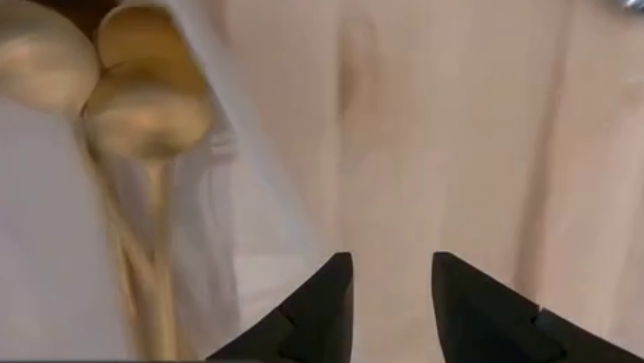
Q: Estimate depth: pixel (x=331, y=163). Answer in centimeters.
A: 18.8 cm, roughly.
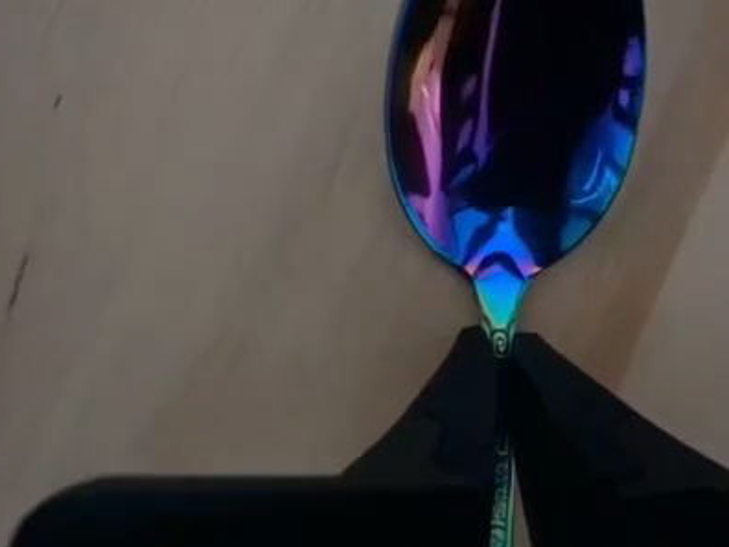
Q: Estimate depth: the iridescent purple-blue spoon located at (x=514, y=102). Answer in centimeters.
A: 9.3 cm, roughly.
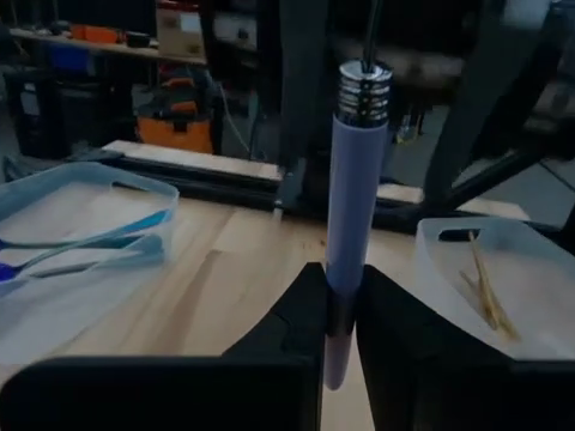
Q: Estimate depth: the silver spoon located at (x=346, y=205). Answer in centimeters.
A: 7.4 cm, roughly.
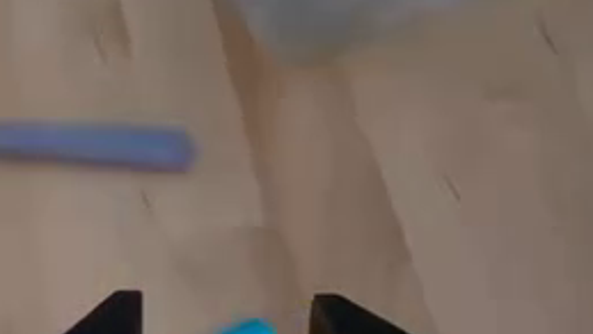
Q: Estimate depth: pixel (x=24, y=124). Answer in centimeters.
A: 30.3 cm, roughly.
